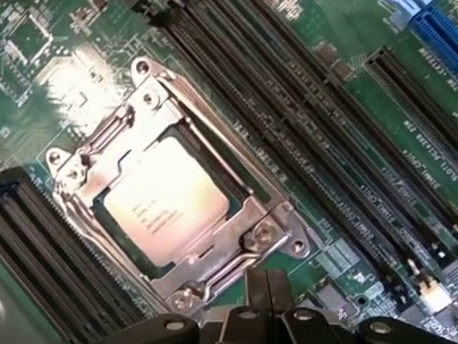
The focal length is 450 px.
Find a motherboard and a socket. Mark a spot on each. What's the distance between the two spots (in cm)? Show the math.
Motherboard: pixel (366, 19), depth: about 16.1 cm
Socket: pixel (174, 207), depth: about 17.7 cm
Difference in the image plane: about 10.0 cm
Depth difference = 17.7 - 16.1 = 1.6 cm
Total distance = sqrt(difference in the image plane^2 + depth difference^2) = sqrt(10.0^2 + 1.6^2) = 10.1 cm
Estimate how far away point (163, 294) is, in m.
0.18
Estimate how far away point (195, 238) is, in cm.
17.7
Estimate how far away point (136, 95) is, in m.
0.18
